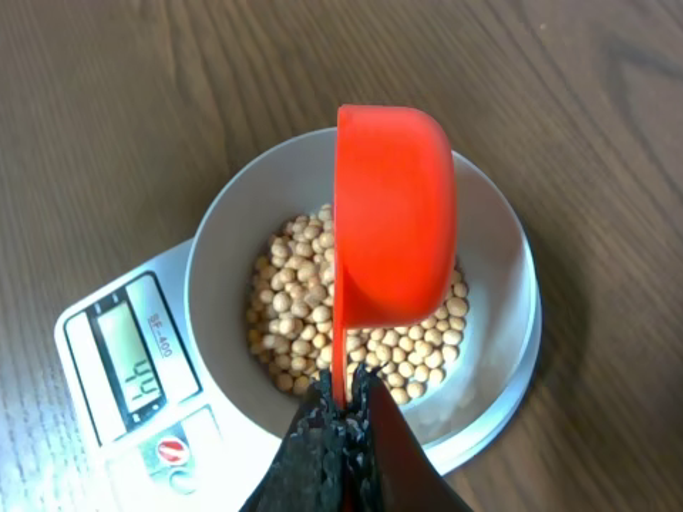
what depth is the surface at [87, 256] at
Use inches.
10.2 in
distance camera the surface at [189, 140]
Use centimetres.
28.3 cm
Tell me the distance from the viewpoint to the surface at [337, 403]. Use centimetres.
8.8 cm
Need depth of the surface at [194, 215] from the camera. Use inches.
10.4 in
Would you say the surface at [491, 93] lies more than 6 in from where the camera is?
Yes
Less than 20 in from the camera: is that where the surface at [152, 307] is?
Yes
